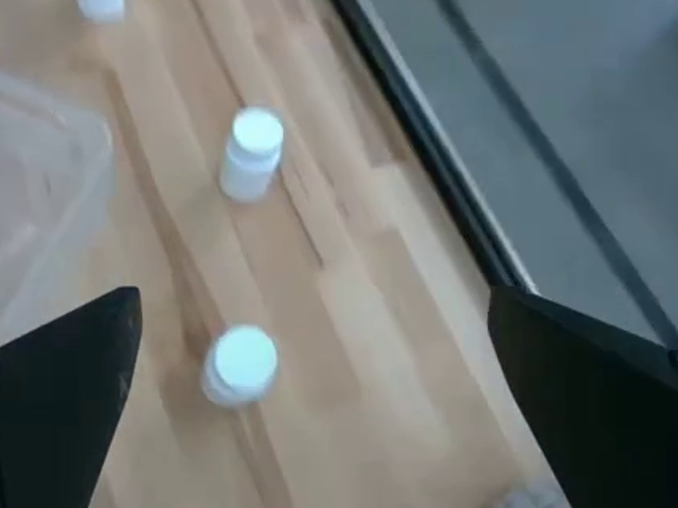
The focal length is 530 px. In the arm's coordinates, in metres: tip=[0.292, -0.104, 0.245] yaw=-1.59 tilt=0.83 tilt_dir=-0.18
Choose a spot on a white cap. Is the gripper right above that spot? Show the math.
White cap: pixel (245, 347)
Spot straight below the gripper: (227, 430)
Gap right in the image ≈ 0.003 m
Gap up in the image ≈ 0.038 m
Image right, in the arm's axes = (cos(yaw), sin(yaw)) = (cos(-1.59), sin(-1.59)) = (-0.019, -1.000)
Image up, in the arm's axes = (-sin(yaw), cos(yaw)) = (1.000, -0.019)
Move = gap right × image right + gap up × image up = 0.003 × (-0.019, -1.000) + 0.038 × (1.000, -0.019) = (0.038, -0.004) m
New position = tip + move = (0.292, -0.104) + (0.038, -0.004) = (0.330, -0.108) m
Distance to move = √(0.038² + (-0.004)²) = 0.038 m
Lined up (within 0.02 m)? 0.038 ≥ 0.02, so no
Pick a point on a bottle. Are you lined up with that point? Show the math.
Bottle: pixel (245, 173)
Spot straight below the gripper: (227, 430)
Gap right in the image ≈ 0.002 m
Gap up in the image ≈ 0.170 m
Image right, in the arm's axes = (cos(yaw), sin(yaw)) = (cos(-1.59), sin(-1.59)) = (-0.019, -1.000)
Image up, in the arm's axes = (-sin(yaw), cos(yaw)) = (1.000, -0.019)
Move = gap right × image right + gap up × image up = 0.002 × (-0.019, -1.000) + 0.170 × (1.000, -0.019) = (0.170, -0.005) m
New position = tip + move = (0.292, -0.104) + (0.170, -0.005) = (0.462, -0.109) m
Distance to move = √(0.170² + (-0.005)²) = 0.170 m
Lined up (within 0.02 m)? 0.170 ≥ 0.02, so no
